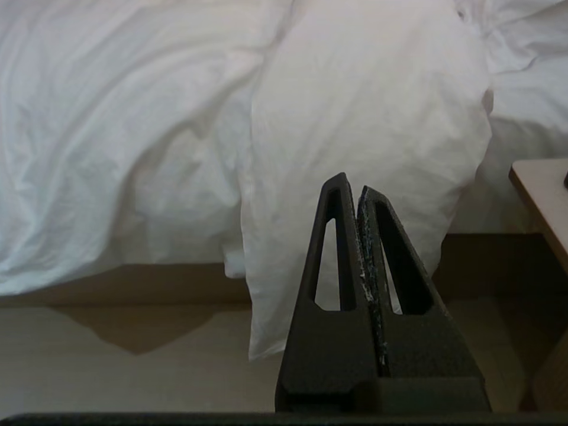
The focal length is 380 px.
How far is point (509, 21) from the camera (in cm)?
58.7
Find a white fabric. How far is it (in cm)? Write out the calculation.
Position in the image: (370, 111)
Endpoints: (241, 178), (471, 178)
Size in the image = 471 - 241 = 230 px
Actual size ≈ 29.6 cm
Depth = focal length × actual size / size in the image = 380 × 29.6 / 230 = 48.9 cm
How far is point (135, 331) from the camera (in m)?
0.882
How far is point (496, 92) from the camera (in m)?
0.547
